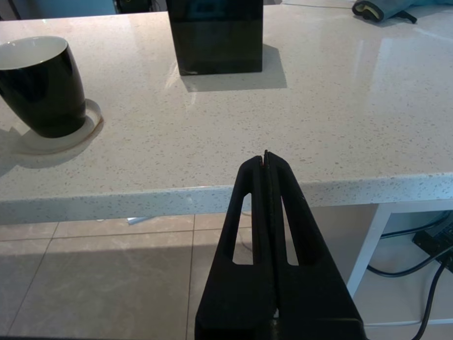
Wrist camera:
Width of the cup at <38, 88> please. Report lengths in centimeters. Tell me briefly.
My estimate is 8.3 centimeters.
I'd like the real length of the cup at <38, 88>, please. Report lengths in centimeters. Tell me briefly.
Roughly 11.9 centimeters.
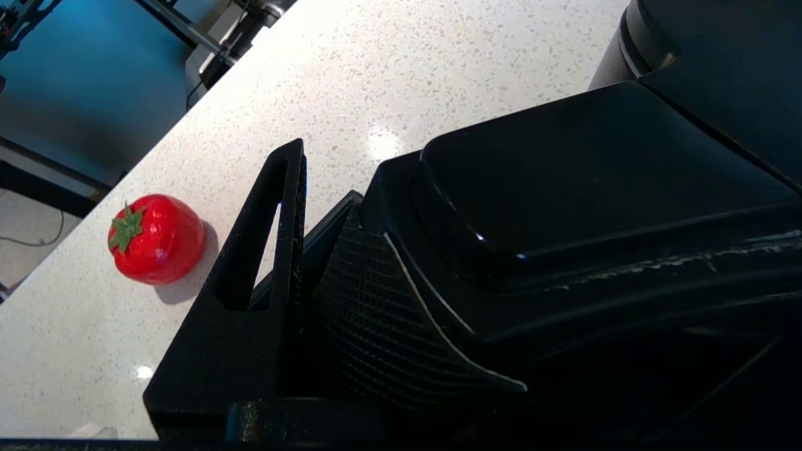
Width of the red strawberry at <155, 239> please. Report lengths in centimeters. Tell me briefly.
My estimate is 8.1 centimeters.
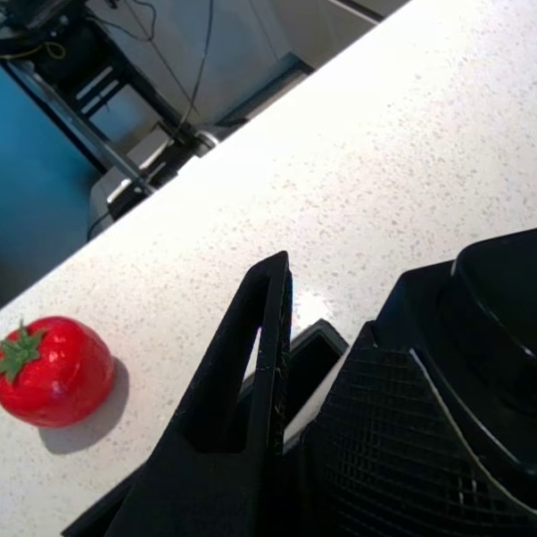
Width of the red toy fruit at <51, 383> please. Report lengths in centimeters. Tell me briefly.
My estimate is 7.4 centimeters.
